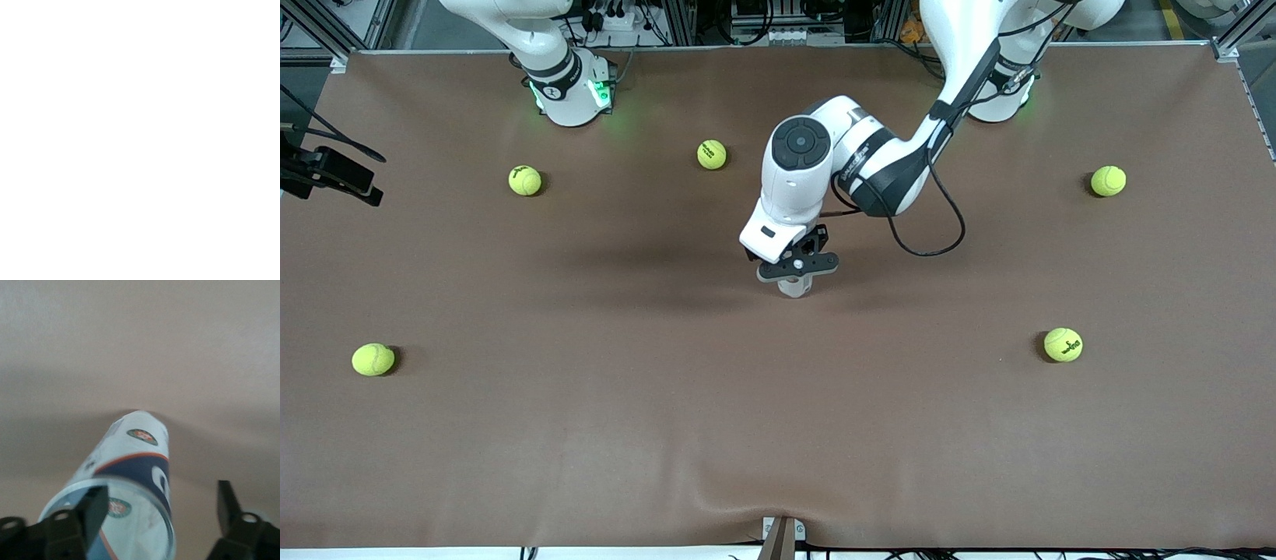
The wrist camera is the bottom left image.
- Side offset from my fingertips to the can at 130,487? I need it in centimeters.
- 1.7cm to the left.
